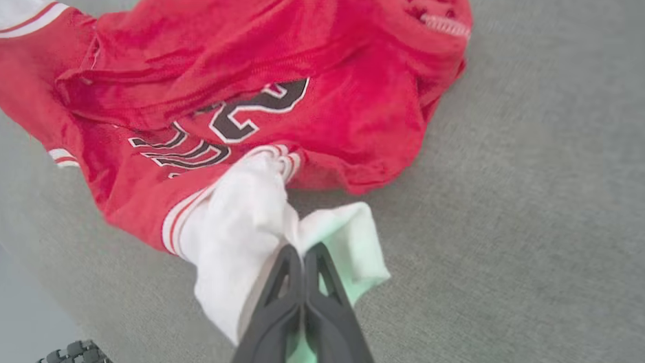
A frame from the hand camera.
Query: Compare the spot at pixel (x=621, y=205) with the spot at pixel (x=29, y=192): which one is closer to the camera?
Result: the spot at pixel (x=621, y=205)
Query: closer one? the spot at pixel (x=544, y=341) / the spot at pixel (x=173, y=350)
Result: the spot at pixel (x=544, y=341)
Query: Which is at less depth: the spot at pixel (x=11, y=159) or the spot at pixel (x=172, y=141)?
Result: the spot at pixel (x=172, y=141)
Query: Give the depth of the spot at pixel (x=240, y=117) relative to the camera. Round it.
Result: 23 centimetres
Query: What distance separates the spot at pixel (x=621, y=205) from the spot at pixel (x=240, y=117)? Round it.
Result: 22 centimetres
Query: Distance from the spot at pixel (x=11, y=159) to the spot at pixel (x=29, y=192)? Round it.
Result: 5 centimetres
